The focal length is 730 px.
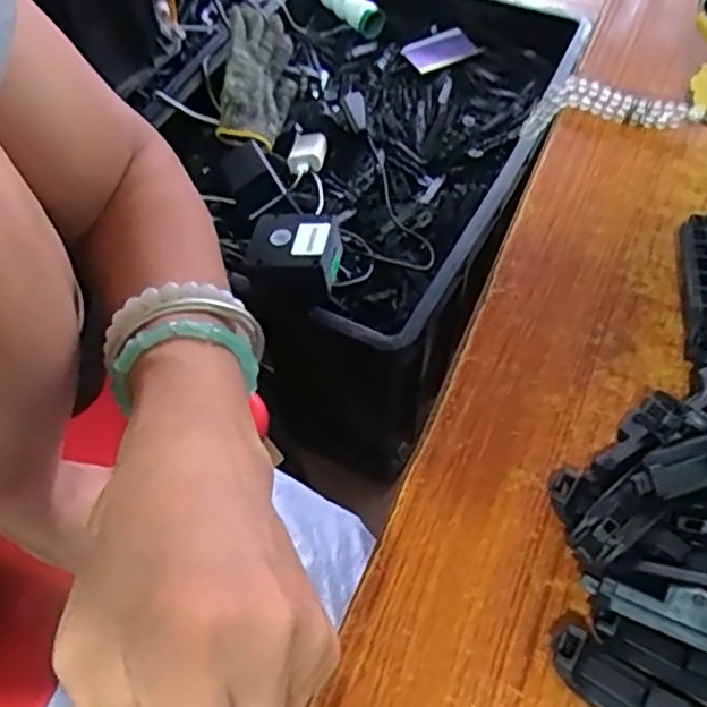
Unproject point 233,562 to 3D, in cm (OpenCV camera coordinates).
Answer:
(-3.0, 5.2, 18.3)

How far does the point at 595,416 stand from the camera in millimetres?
309

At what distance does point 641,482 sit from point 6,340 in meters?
0.224

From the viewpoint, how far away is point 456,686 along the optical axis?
25.3 centimetres

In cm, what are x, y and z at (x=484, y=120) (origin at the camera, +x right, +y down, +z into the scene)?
(16.7, -29.7, 92.4)

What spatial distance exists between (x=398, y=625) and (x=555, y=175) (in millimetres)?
250

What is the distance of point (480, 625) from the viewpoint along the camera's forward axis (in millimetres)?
263

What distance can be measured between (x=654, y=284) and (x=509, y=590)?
0.546ft

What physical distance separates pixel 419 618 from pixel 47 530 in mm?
270

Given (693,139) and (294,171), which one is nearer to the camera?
(693,139)

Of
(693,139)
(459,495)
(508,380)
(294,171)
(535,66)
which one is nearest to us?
(459,495)

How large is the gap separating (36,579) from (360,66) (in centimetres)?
78.6

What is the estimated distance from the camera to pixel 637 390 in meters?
0.315

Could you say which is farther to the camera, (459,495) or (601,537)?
(459,495)

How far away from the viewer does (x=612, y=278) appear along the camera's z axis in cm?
35.1

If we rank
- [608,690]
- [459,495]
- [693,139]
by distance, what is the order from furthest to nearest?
[693,139], [459,495], [608,690]

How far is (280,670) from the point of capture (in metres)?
0.171

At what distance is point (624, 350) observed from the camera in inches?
12.85

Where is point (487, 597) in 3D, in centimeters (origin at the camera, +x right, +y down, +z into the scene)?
(4.9, 8.9, 26.8)

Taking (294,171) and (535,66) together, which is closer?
(294,171)

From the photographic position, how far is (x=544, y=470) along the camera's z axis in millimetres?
295

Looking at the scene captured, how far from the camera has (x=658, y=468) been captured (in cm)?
26.5

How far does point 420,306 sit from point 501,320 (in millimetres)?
356
